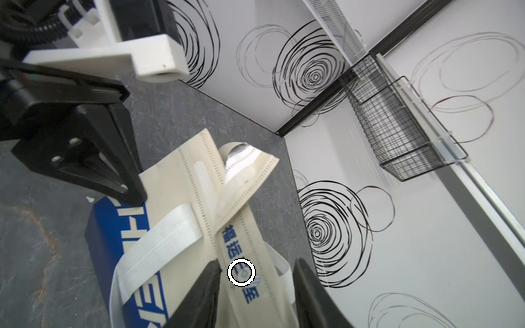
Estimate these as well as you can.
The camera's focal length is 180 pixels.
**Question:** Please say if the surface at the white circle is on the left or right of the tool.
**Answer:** Horizontally, the surface at the white circle is offset from the gripper to the left.

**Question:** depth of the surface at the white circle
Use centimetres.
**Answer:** The depth of the surface at the white circle is 12.5 cm.

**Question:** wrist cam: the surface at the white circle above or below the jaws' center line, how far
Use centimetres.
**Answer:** Measured in the wrist cam image, the surface at the white circle's vertical distance from the end effector's aim line is 3.0 cm down.

